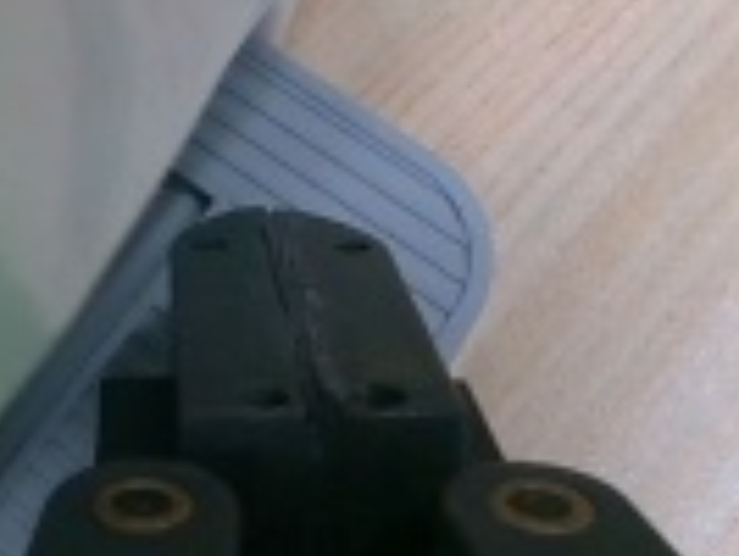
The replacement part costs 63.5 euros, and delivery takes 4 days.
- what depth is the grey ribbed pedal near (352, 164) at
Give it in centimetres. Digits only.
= 13.3
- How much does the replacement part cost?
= The replacement part costs 63.5 euros.
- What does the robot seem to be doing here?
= It seems to be reaching its black gripper towards a grooved bluish-grey piece, perhaps to press or grasp it.
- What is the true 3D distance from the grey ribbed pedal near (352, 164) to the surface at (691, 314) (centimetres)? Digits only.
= 3.8
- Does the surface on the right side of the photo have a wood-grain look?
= Yes, it has a light wood-grain look.
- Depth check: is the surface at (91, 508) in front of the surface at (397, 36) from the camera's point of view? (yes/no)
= yes
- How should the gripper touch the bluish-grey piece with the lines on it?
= It should press or grip it gently and steadily, so that it doesn't slip or get scratched.
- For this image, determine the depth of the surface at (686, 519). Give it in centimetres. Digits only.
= 11.9
